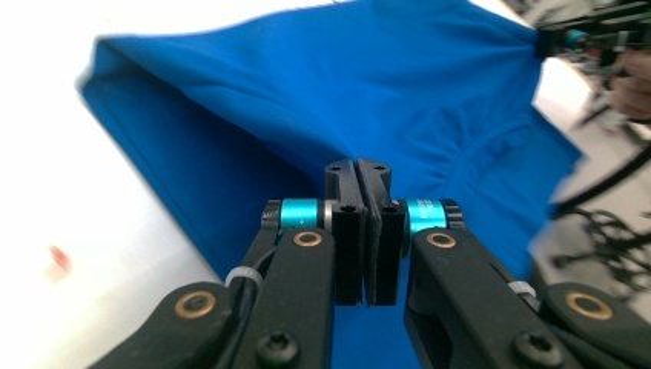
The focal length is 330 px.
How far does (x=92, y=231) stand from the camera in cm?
13.0

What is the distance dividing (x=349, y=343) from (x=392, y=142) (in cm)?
12.4

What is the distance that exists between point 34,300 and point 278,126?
0.11 meters

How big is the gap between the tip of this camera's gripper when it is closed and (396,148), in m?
0.10

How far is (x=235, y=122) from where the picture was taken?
159 mm

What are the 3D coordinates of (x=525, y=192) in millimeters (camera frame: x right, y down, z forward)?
(150, 6, 248)

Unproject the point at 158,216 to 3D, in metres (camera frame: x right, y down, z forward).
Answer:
(-0.072, 0.014, 0.143)

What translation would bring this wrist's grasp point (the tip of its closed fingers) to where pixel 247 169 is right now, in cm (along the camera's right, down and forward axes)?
(-5.0, -0.9, 5.9)

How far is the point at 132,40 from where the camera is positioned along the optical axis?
159mm

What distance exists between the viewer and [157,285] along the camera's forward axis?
5.11 inches

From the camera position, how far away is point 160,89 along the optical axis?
172mm

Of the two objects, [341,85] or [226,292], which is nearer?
[226,292]

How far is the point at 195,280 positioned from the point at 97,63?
0.12 metres

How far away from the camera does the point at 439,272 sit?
0.214ft

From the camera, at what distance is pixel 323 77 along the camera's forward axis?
217 millimetres

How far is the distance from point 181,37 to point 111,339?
159 mm

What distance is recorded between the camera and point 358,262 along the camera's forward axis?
88 millimetres

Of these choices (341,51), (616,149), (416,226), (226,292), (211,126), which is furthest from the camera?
(616,149)

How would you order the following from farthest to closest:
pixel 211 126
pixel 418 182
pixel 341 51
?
pixel 341 51, pixel 418 182, pixel 211 126

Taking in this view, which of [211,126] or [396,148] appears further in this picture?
[396,148]

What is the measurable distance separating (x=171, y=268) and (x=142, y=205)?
0.03 metres

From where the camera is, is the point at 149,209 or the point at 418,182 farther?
the point at 418,182

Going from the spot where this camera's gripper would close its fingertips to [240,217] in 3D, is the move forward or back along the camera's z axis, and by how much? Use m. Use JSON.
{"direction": "forward", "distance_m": 0.044}

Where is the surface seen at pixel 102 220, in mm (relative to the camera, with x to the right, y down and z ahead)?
(-90, 14, 133)

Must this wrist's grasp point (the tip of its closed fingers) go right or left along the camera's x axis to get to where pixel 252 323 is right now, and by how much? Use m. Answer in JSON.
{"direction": "left", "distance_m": 0.021}

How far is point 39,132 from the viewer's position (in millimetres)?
140

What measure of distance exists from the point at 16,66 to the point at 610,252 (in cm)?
177.6
